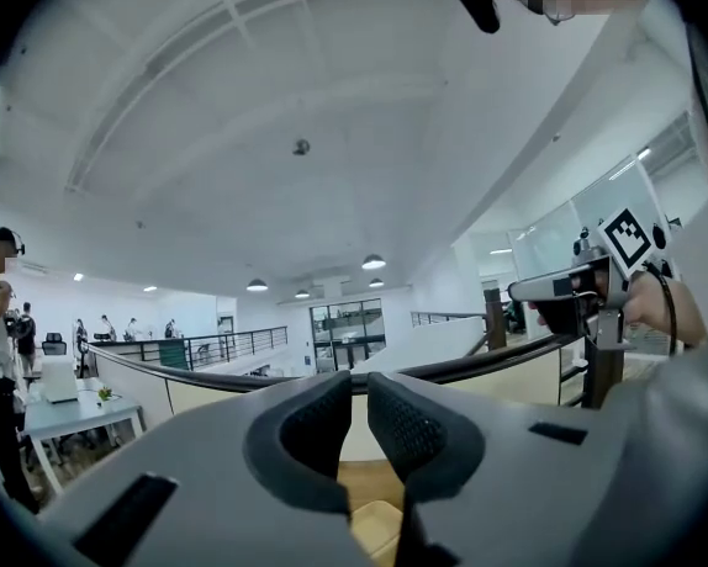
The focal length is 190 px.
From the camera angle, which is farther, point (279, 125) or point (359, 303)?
point (359, 303)

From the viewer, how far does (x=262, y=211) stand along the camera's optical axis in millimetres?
3221

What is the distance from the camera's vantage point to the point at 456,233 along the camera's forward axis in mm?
2462

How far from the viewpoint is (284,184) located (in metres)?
2.726

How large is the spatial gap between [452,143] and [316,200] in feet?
7.790

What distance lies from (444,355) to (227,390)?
6.109 feet

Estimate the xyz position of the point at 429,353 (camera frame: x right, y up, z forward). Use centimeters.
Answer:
(78.0, -72.3, 177.7)

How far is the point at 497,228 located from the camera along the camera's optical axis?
2.938m

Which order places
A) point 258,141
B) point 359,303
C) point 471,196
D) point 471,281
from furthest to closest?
point 359,303 > point 471,281 > point 258,141 > point 471,196

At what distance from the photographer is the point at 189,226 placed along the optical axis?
2.960 m

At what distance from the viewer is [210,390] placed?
61.2 centimetres

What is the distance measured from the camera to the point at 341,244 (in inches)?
189.40

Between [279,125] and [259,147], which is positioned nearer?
[279,125]

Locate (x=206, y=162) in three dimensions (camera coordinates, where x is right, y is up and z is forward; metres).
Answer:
(-2.100, 1.717, 1.948)

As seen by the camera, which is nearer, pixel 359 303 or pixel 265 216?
pixel 265 216

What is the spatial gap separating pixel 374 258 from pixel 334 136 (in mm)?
2394

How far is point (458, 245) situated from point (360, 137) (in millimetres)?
2321

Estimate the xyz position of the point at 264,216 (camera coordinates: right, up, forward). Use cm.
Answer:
(-177.4, 132.9, 336.5)

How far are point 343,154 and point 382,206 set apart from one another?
4.737 feet

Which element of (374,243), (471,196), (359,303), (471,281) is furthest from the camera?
(359,303)

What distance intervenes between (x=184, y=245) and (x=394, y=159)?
171.71 inches

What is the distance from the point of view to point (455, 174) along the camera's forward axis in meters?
1.864

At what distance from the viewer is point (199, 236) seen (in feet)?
10.716
